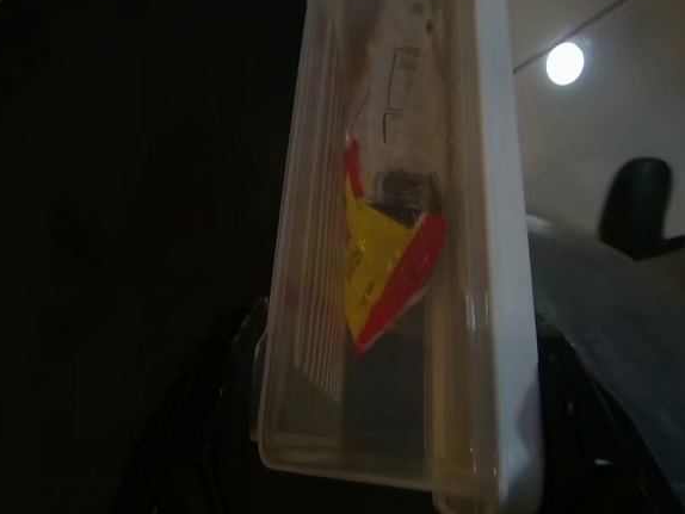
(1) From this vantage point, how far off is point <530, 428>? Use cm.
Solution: ~8 cm
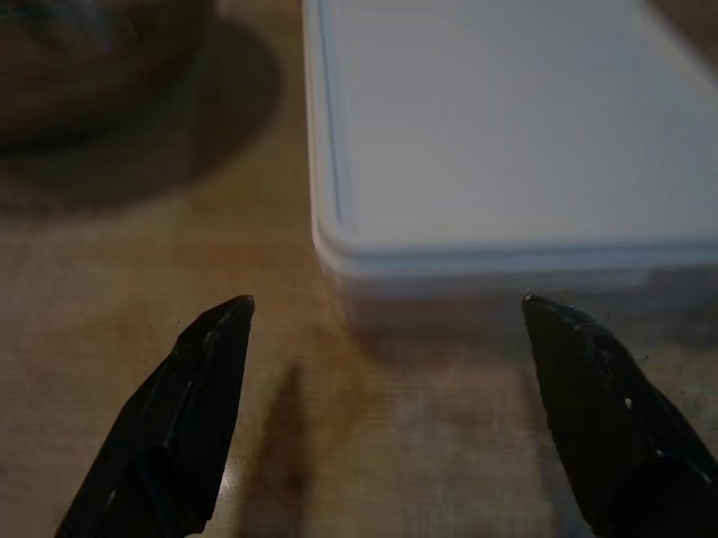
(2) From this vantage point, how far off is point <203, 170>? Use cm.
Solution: ~18 cm
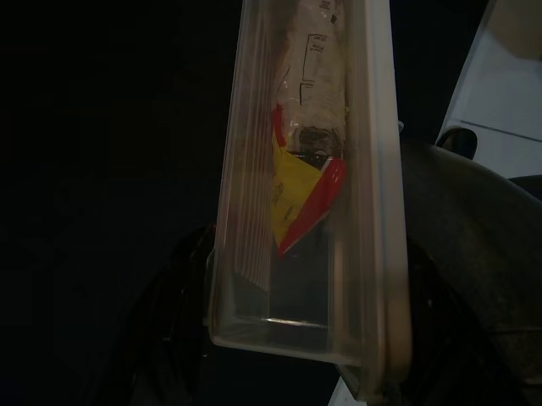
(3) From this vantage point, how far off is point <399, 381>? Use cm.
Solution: ~8 cm
